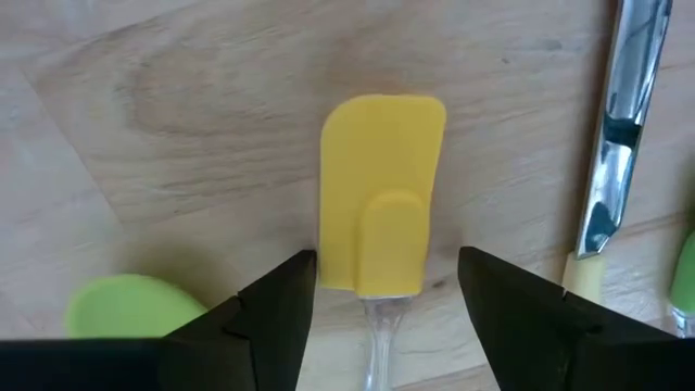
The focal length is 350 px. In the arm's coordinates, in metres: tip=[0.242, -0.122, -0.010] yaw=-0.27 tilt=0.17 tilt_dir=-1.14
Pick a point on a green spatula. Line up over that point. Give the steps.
Green spatula: pixel (131, 307)
Going straight down, the gripper lands at: (383, 260)
Gap right in the picture ≈ -0.071 m
Gap up in the picture ≈ -0.004 m
Picture right, in the arm's axes = (cos(yaw), sin(yaw)) = (cos(-0.27), sin(-0.27)) = (0.964, -0.267)
Picture up, in the arm's axes = (-sin(yaw), cos(yaw)) = (0.267, 0.964)
Move = gap right · picture right + gap up · picture up = -0.071 · (0.964, -0.267) + (-0.004) · (0.267, 0.964) = (-0.070, 0.015) m
Goal = tip + move = (0.242, -0.122) + (-0.070, 0.015) = (0.172, -0.107) m
Distance to move = √((-0.070)² + 0.015²) = 0.072 m
Lined up before the move (within 0.02 m)? 0.072 ≥ 0.02, so no
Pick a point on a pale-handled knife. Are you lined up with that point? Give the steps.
Pale-handled knife: pixel (614, 142)
Going straight down, the gripper lands at: (383, 260)
Gap right in the picture ≈ 0.058 m
Gap up in the picture ≈ 0.039 m
Picture right, in the arm's axes = (cos(yaw), sin(yaw)) = (cos(-0.27), sin(-0.27)) = (0.964, -0.267)
Picture up, in the arm's axes = (-sin(yaw), cos(yaw)) = (0.267, 0.964)
Move = gap right · picture right + gap up · picture up = 0.058 · (0.964, -0.267) + 0.039 · (0.267, 0.964) = (0.066, 0.022) m
Goal = tip + move = (0.242, -0.122) + (0.066, 0.022) = (0.308, -0.100) m
Distance to move = √(0.066² + 0.022²) = 0.070 m
Lined up (within 0.02 m)? 0.070 ≥ 0.02, so no
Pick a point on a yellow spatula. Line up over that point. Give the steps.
Yellow spatula: pixel (382, 196)
Going straight down, the gripper lands at: (383, 260)
Gap right in the picture ≈ -0.002 m
Gap up in the picture ≈ 0.027 m
Picture right, in the arm's axes = (cos(yaw), sin(yaw)) = (cos(-0.27), sin(-0.27)) = (0.964, -0.267)
Picture up, in the arm's axes = (-sin(yaw), cos(yaw)) = (0.267, 0.964)
Move = gap right · picture right + gap up · picture up = -0.002 · (0.964, -0.267) + 0.027 · (0.267, 0.964) = (0.005, 0.027) m
Goal = tip + move = (0.242, -0.122) + (0.005, 0.027) = (0.247, -0.095) m
Distance to move = √(0.005² + 0.027²) = 0.027 m
Lined up before the move (within 0.02 m)? 0.027 ≥ 0.02, so no
